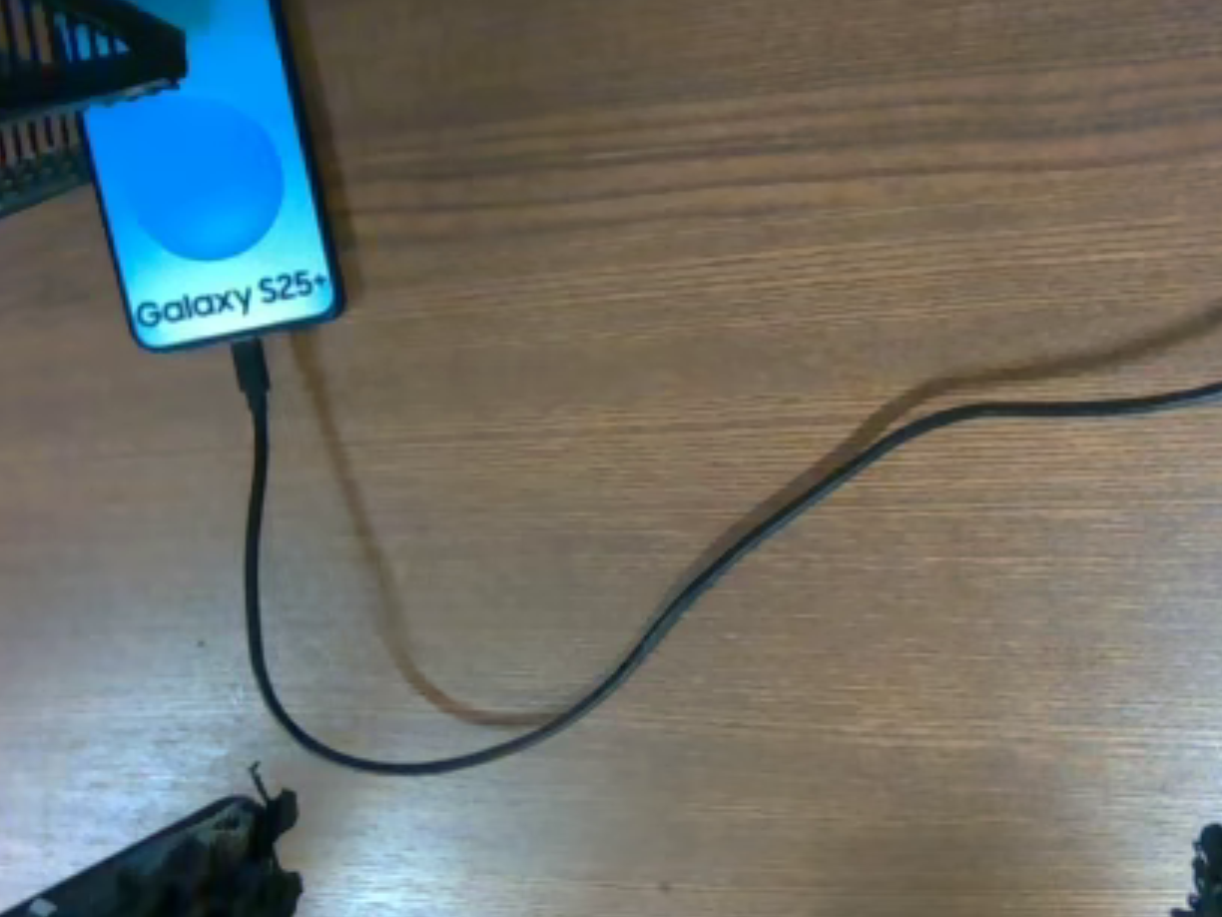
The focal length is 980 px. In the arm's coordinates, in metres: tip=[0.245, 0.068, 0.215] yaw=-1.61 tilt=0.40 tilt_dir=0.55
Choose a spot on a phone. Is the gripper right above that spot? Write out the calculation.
Phone: pixel (199, 148)
Where the gripper would land: (916, 543)
Gap right in the picture ~ -0.258 m
Gap up in the picture ~ 0.135 m
Picture right, in the arm's axes = (cos(yaw), sin(yaw)) = (cos(-1.61), sin(-1.61)) = (-0.039, -0.999)
Picture up, in the arm's axes = (-sin(yaw), cos(yaw)) = (0.999, -0.039)
Move = gap right * picture right + gap up * picture up = -0.258 * (-0.039, -0.999) + 0.135 * (0.999, -0.039) = (0.145, 0.252) m
Goal = tip + move = (0.245, 0.068) + (0.145, 0.252) = (0.390, 0.320) m
Distance to move = sqrt(0.145**2 + 0.252**2) = 0.291 m
Lined up (within 0.02 m)? 0.291 >= 0.02, so no
